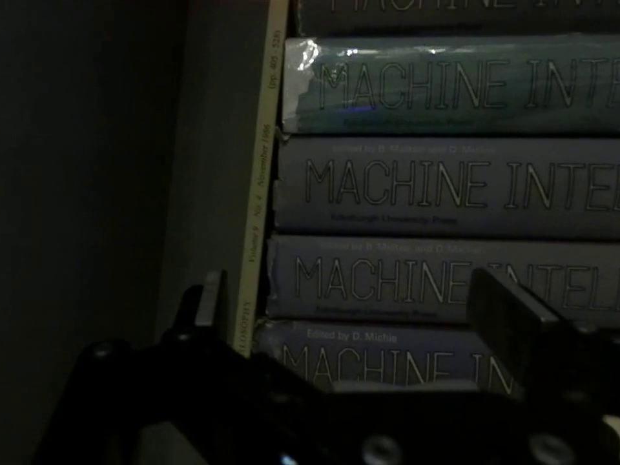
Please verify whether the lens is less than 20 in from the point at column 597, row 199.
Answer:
yes
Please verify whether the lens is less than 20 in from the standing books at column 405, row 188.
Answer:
yes
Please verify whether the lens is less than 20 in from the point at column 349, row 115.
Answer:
yes
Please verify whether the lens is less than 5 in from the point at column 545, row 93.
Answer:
no
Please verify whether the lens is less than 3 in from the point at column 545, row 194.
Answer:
no
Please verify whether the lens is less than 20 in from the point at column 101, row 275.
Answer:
yes
